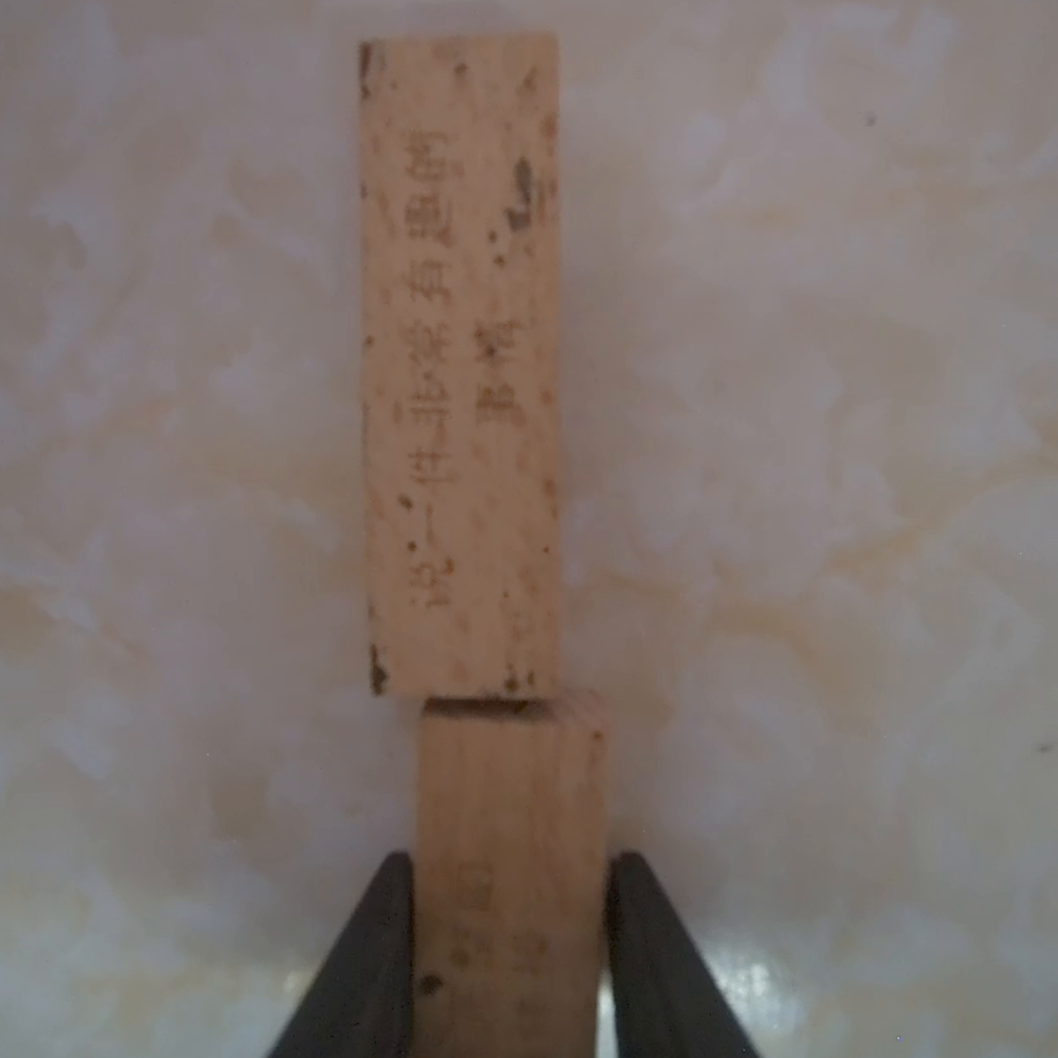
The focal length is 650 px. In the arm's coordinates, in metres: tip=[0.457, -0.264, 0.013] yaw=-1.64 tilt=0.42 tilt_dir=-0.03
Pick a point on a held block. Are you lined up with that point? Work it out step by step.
Held block: pixel (514, 796)
Going straight down, the gripper lands at: (514, 885)
Offset right in the image ≈ 0.001 m
Offset up in the image ≈ 0.019 m
Image right, in the arm's axes = (cos(yaw), sin(yaw)) = (cos(-1.64), sin(-1.64)) = (-0.069, -0.998)
Image up, in the arm's axes = (-sin(yaw), cos(yaw)) = (0.998, -0.069)
Move = offset right × image right + offset up × image up = 0.001 × (-0.069, -0.998) + 0.019 × (0.998, -0.069) = (0.019, -0.002) m
Target = tip + move = (0.457, -0.264) + (0.019, -0.002) = (0.476, -0.266) m
Length of the move = √(0.019² + (-0.002)²) = 0.019 m
Lined up (within 0.02 m)? 0.019 < 0.02, so yes
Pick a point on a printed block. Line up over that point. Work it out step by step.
Printed block: pixel (461, 363)
Going straight down, the gripper lands at: (514, 885)
Offset right in the image ≈ -0.006 m
Offset up in the image ≈ 0.068 m
Image right, in the arm's axes = (cos(yaw), sin(yaw)) = (cos(-1.64), sin(-1.64)) = (-0.069, -0.998)
Image up, in the arm's axes = (-sin(yaw), cos(yaw)) = (0.998, -0.069)
Move = offset right × image right + offset up × image up = -0.006 × (-0.069, -0.998) + 0.068 × (0.998, -0.069) = (0.068, 0.001) m
Target = tip + move = (0.457, -0.264) + (0.068, 0.001) = (0.525, -0.263) m
Length of the move = √(0.068² + 0.001²) = 0.068 m
Lined up already (within 0.02 m)? 0.068 ≥ 0.02, so no
